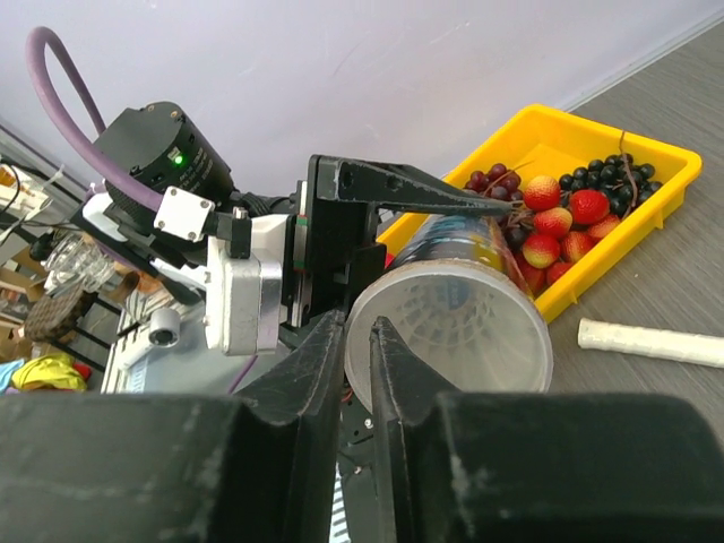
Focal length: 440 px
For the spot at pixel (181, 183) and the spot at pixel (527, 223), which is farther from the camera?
The spot at pixel (527, 223).
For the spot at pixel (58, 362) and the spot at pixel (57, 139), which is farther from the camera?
The spot at pixel (58, 362).
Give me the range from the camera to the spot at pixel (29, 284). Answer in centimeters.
Roughly 293.9 cm.
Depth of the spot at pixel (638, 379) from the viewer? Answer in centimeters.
Roughly 41.3 cm.
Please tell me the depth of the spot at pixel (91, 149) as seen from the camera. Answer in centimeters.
Roughly 17.7 cm.
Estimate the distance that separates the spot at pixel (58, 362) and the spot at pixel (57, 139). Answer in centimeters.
Roughly 219.9 cm.
